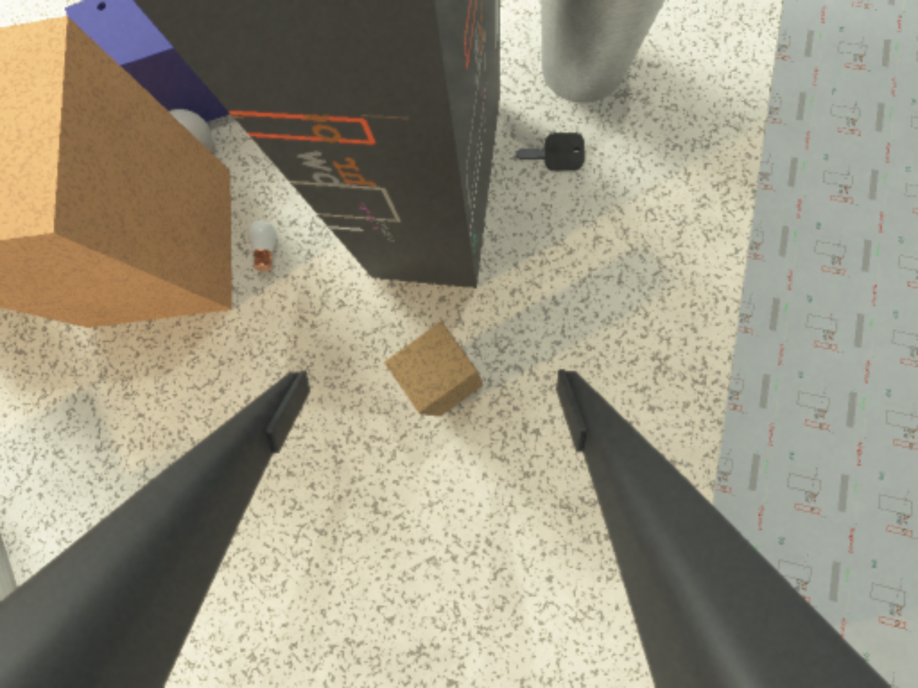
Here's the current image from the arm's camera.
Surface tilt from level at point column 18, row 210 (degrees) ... 0
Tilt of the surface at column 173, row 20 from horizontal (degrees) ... 90
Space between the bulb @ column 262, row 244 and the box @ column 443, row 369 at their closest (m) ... 0.13
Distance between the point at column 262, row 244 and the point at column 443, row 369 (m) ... 0.18
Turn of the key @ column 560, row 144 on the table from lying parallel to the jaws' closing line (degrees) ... 1
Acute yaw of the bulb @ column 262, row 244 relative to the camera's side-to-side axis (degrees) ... 85
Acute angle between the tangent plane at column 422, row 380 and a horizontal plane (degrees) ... 0
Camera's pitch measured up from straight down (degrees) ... 11
